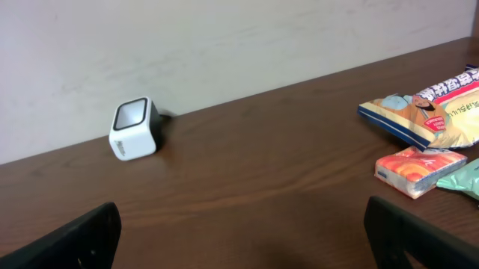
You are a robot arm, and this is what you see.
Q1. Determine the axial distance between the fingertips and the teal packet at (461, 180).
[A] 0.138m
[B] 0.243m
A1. A

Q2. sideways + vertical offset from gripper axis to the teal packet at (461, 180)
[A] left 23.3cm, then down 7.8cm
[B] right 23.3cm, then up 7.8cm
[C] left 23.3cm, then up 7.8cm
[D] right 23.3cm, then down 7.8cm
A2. D

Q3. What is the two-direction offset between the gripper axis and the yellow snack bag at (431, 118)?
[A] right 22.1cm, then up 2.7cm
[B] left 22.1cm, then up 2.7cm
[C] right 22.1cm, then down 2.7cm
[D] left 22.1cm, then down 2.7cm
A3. C

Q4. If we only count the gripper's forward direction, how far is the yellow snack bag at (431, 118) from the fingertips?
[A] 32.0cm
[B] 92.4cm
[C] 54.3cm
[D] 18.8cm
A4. D

